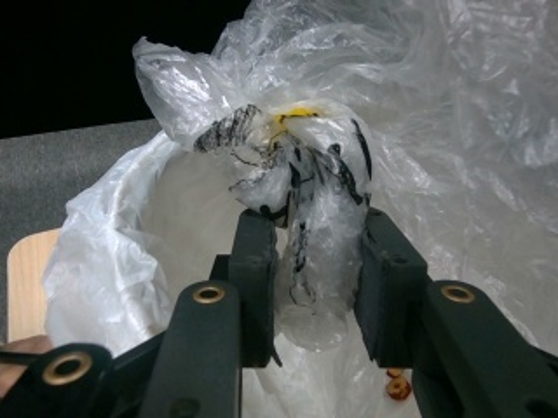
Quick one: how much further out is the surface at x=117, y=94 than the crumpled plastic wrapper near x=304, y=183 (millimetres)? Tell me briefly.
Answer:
By about 994 mm.
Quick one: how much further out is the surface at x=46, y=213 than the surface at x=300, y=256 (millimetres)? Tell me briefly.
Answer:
By about 1063 mm.
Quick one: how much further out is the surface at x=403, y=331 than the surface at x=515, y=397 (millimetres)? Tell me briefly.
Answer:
By about 29 mm.
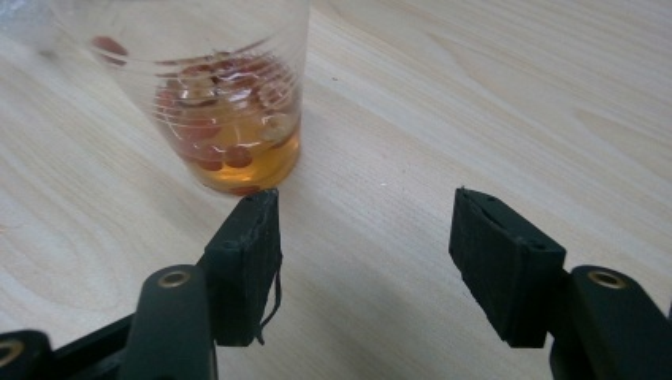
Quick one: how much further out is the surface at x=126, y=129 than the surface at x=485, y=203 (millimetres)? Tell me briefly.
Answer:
By about 69 mm.
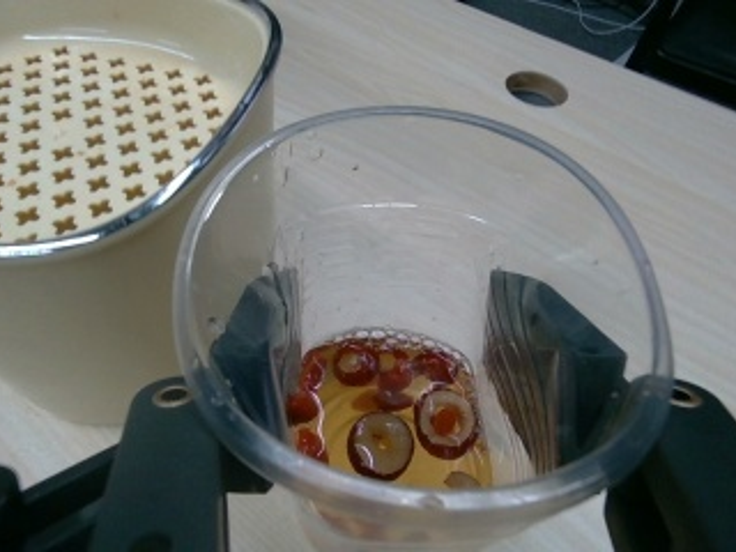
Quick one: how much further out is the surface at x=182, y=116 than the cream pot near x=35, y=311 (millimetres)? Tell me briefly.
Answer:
By about 51 mm.
